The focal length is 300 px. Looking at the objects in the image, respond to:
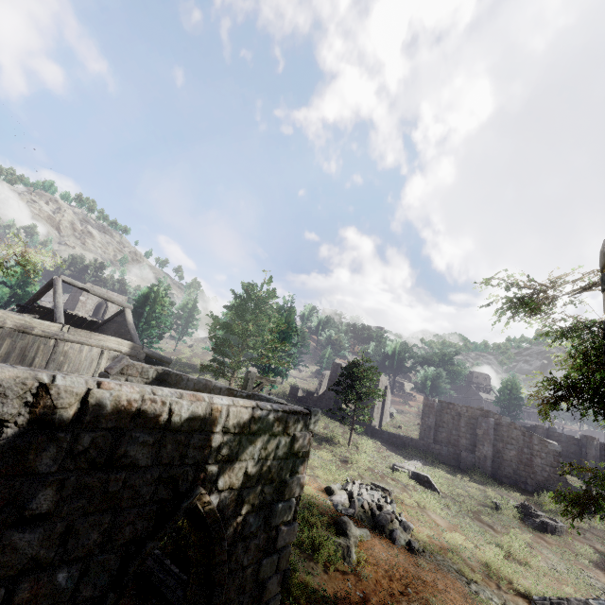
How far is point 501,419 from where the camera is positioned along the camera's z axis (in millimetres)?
28406

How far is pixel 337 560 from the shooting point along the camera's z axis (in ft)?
31.9

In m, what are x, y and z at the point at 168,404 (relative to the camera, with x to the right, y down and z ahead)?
(-1.67, 1.27, 3.78)

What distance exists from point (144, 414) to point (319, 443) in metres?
22.2

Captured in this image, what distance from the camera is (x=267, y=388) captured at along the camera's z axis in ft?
132

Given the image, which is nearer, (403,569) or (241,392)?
(241,392)

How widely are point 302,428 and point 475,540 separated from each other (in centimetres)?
1575

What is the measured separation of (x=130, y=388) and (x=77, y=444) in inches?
26.7

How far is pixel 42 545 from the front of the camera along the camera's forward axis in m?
2.79

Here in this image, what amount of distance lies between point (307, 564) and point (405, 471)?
1400 centimetres

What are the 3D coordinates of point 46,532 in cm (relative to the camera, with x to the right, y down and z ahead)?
(-238, 214, 282)

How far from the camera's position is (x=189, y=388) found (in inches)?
344

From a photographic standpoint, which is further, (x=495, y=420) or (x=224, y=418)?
(x=495, y=420)

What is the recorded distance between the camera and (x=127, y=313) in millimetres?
22984

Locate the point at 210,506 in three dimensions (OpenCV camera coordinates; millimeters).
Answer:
(-1303, 2881, 4277)

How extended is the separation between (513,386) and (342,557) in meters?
52.3

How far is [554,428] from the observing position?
3331 cm

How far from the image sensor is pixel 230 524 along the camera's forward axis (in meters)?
4.71

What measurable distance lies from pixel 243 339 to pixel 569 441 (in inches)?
1442

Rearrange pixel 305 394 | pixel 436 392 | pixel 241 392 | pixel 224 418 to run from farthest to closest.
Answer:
pixel 436 392 > pixel 305 394 > pixel 241 392 > pixel 224 418

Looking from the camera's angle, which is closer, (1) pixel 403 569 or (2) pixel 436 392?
(1) pixel 403 569

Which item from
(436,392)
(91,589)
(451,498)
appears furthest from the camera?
(436,392)

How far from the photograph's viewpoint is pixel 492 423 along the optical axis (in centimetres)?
2830
